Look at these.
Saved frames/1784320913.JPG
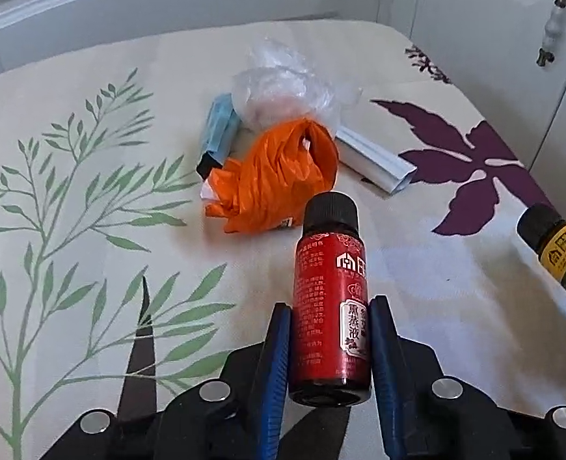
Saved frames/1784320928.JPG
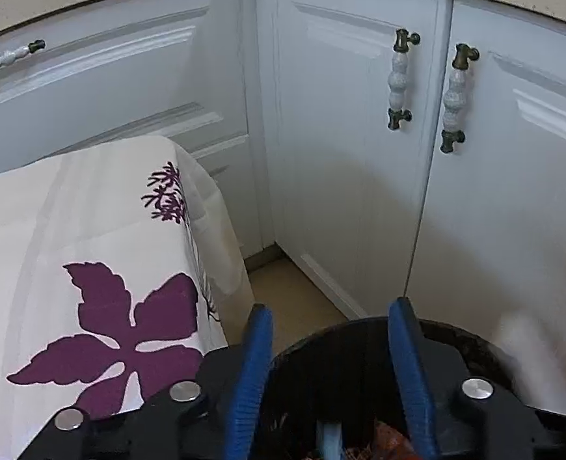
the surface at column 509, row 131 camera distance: 0.329 metres
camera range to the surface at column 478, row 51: 0.318 metres
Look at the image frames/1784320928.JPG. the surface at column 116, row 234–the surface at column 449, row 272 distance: 0.408 metres
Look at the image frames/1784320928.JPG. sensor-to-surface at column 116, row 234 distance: 0.237 metres
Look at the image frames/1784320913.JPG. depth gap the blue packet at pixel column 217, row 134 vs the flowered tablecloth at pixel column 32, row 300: 0.054 metres
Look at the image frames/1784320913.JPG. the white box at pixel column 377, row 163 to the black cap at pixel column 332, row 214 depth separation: 0.056 metres
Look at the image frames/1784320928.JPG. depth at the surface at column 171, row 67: 0.606 metres
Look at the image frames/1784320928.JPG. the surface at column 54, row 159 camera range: 0.327 metres
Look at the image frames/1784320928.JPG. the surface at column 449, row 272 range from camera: 0.483 metres
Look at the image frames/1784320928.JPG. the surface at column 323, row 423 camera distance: 0.397 metres
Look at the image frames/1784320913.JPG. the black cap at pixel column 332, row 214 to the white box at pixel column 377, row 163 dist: 0.069 metres
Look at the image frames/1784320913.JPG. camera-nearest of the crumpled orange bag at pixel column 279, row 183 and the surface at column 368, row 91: the crumpled orange bag at pixel column 279, row 183
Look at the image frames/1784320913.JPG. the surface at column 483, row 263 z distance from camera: 0.160 metres
